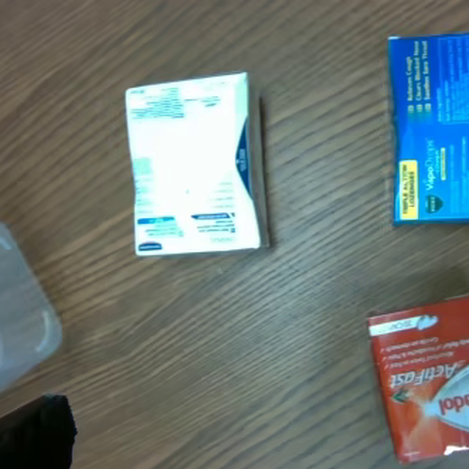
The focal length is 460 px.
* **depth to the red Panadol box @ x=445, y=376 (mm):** 266
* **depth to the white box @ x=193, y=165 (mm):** 288
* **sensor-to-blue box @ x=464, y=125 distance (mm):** 267
